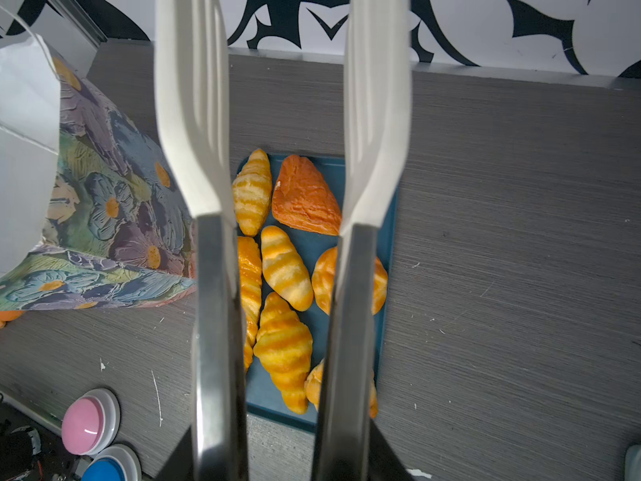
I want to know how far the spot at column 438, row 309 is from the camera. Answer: 0.398m
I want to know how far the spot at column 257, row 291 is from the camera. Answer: 0.382m
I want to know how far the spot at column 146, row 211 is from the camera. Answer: 0.285m
